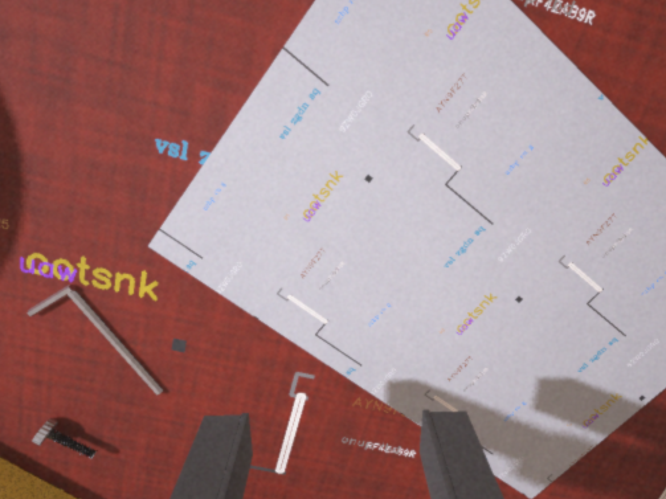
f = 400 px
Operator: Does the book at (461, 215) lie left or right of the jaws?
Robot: Right
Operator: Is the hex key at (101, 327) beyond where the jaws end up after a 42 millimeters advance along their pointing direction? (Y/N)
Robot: Y
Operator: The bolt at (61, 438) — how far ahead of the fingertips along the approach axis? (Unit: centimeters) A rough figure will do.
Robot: Roughly 6 centimeters
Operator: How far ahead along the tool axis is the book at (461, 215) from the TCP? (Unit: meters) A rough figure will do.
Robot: Roughly 0.06 meters
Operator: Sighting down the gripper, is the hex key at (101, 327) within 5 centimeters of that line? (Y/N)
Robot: N
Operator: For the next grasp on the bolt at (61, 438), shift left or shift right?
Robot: Left
